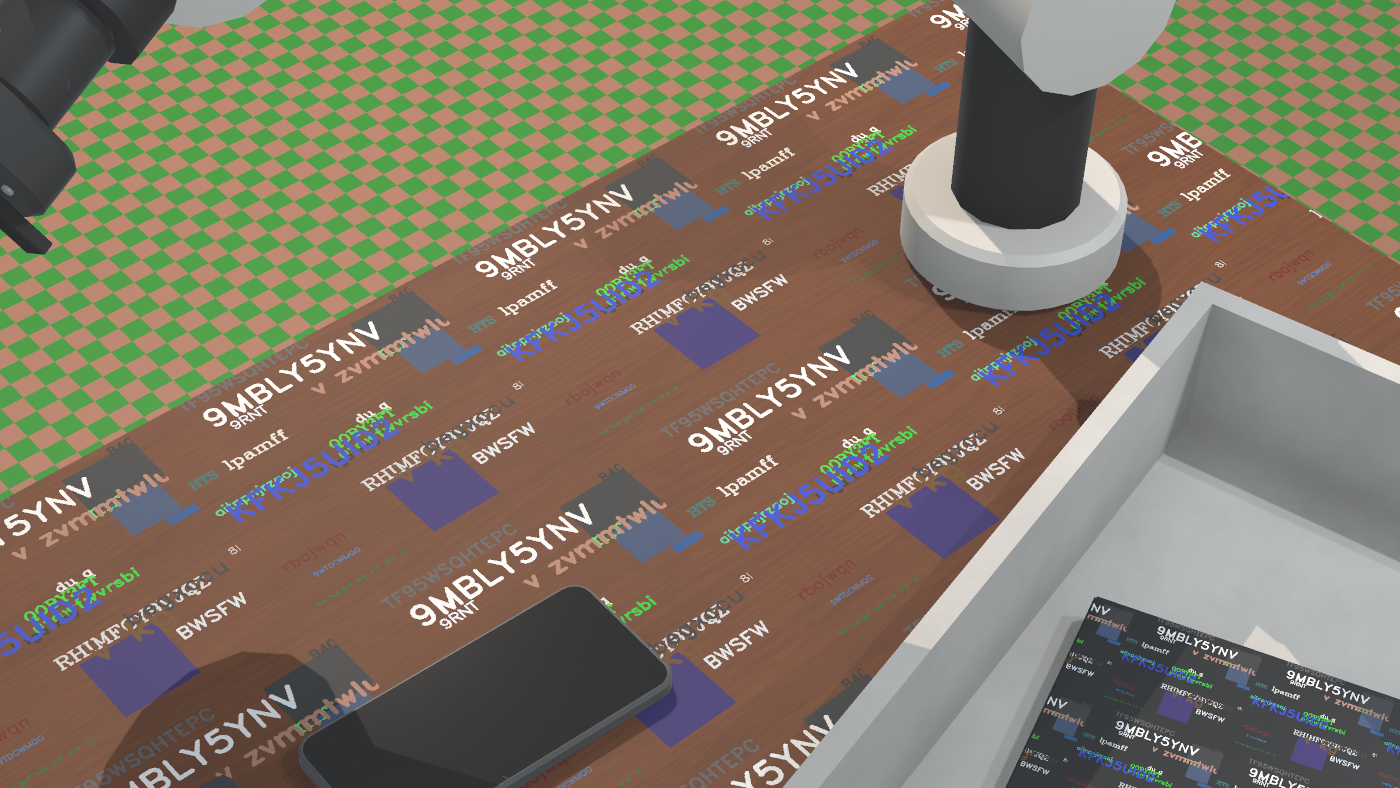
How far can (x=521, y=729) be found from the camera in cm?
100.7

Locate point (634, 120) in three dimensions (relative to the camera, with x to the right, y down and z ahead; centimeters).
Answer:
(-5.9, -24.7, 228.7)

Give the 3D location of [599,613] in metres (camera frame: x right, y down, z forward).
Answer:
(-0.042, 0.091, 1.052)

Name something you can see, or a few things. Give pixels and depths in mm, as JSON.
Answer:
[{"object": "phone", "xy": [497, 704], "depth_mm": 1016}]

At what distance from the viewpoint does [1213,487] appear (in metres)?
1.12

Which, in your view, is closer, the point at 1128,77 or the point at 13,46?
the point at 13,46

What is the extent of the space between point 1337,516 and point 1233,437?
0.06 m

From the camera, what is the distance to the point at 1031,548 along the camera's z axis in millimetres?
1012

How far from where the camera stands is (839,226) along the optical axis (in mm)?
1244

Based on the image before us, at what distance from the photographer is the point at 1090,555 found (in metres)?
1.09

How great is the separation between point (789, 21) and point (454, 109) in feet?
1.11

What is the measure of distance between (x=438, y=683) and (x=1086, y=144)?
39.9 centimetres

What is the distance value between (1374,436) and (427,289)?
44.2 cm

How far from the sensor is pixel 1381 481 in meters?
1.10

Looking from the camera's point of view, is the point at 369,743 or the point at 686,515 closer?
the point at 369,743

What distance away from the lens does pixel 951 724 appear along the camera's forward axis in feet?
3.34

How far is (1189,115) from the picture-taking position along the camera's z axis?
2.30 metres

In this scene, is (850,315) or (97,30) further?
(850,315)
